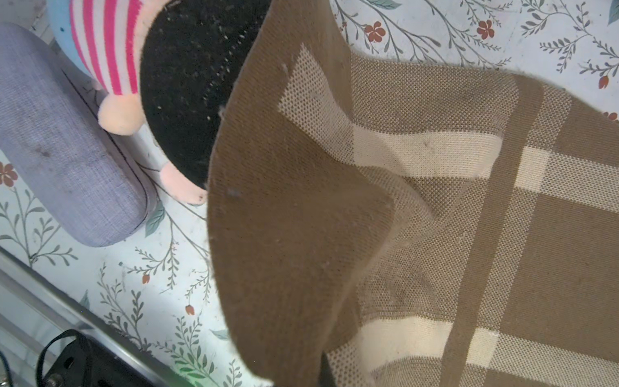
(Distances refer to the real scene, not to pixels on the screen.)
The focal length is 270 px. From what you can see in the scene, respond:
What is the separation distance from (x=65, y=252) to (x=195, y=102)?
0.638 ft

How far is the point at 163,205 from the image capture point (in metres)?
0.23

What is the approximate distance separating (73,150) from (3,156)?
92 millimetres

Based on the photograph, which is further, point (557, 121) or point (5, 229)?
point (5, 229)

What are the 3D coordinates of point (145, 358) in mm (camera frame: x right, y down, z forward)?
(-140, 132, 227)

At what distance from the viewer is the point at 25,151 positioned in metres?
0.19

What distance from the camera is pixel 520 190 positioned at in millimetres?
202

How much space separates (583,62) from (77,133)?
0.39 metres

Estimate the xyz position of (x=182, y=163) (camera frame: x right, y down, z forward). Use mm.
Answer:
(-69, -15, 150)

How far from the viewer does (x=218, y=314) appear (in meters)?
0.23

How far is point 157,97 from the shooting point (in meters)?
0.14

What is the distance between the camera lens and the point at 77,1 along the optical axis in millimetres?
157

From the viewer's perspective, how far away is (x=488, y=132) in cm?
19.2

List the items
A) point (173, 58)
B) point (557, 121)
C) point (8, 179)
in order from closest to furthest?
point (173, 58) → point (557, 121) → point (8, 179)

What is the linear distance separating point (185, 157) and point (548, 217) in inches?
9.89

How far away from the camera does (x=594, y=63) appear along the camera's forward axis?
0.23m

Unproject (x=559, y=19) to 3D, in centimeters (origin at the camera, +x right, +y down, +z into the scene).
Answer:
(20.2, -13.1, 22.9)

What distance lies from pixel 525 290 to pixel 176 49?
0.27 meters

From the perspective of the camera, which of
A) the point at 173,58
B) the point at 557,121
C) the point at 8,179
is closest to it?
the point at 173,58

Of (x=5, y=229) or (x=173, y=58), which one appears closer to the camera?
(x=173, y=58)

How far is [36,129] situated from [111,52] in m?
0.08

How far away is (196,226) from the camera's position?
22.7 centimetres

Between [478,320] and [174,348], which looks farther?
[174,348]
